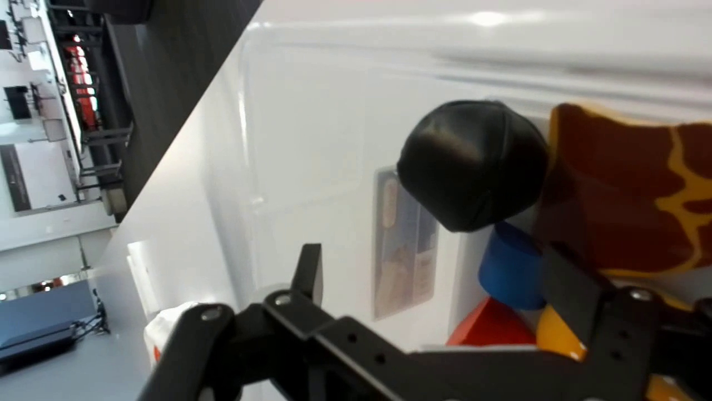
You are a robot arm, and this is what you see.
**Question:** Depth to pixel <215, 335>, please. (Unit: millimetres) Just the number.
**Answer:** 98

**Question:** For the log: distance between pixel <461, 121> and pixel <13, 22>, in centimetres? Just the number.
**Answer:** 525

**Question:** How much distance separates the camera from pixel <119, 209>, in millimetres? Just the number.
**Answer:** 5352

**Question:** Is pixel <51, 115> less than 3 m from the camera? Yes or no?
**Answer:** no

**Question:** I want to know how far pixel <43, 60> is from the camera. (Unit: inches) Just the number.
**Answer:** 160

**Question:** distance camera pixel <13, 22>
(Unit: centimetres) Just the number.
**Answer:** 387

